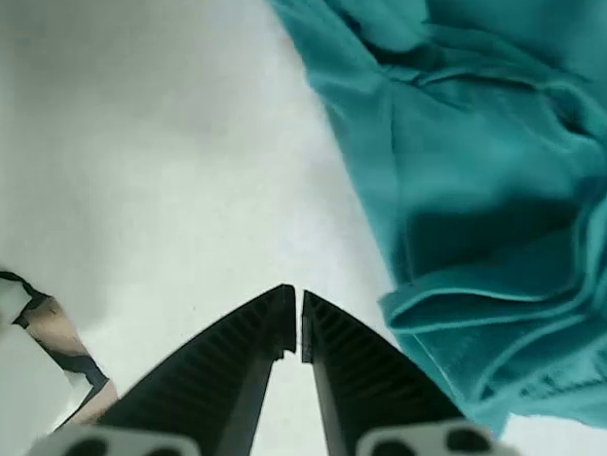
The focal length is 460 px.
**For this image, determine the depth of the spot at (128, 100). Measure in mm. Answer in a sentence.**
The distance from the camera to the spot at (128, 100) is 159 mm.

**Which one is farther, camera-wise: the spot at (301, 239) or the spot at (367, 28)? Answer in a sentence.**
Of the spot at (301, 239) and the spot at (367, 28), the camera is farther from the spot at (301, 239).

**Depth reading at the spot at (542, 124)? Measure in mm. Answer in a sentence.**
The spot at (542, 124) has a depth from the camera of 136 mm.

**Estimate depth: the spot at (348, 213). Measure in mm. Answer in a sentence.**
Along the camera's viewing axis, the spot at (348, 213) is 163 mm out.

